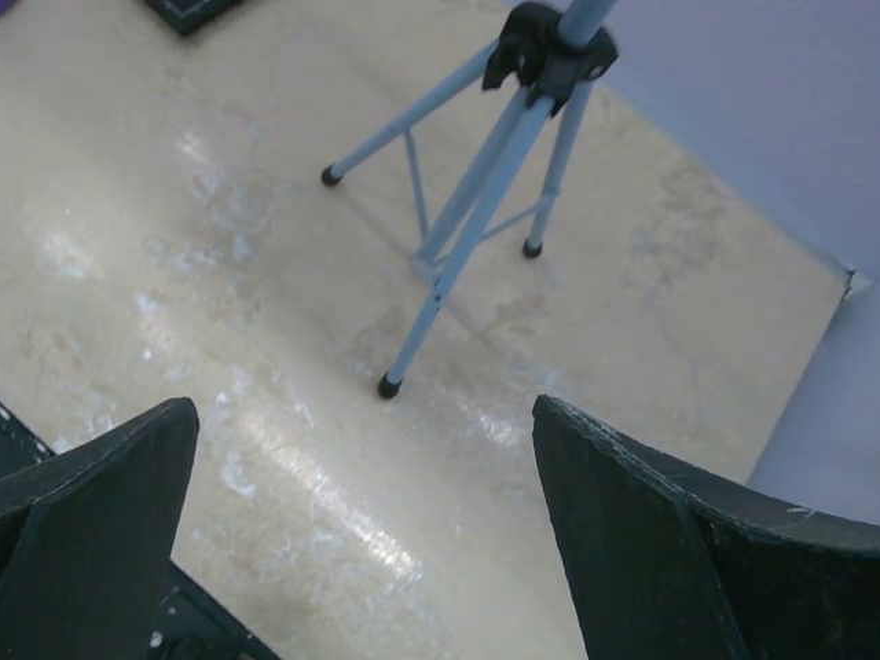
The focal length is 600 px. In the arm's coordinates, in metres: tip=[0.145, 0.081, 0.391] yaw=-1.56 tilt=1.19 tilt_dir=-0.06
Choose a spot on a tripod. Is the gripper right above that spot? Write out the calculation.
Tripod: at (553, 47)
Spot straight below the gripper: (286, 531)
Gap right in the image: about 0.110 m
Gap up in the image: about 0.218 m
Image right, in the arm's axes = (cos(yaw), sin(yaw)) = (cos(-1.56), sin(-1.56)) = (0.011, -1.000)
Image up, in the arm's axes = (-sin(yaw), cos(yaw)) = (1.000, 0.011)
Move = gap right * image right + gap up * image up = 0.110 * (0.011, -1.000) + 0.218 * (1.000, 0.011) = (0.219, -0.108) m
Goal = tip + move = (0.145, 0.081) + (0.219, -0.108) = (0.364, -0.027) m
Distance to move = sqrt(0.219^2 + (-0.108)^2) = 0.244 m
Lined up (within 0.02 m)? 0.244 >= 0.02, so no
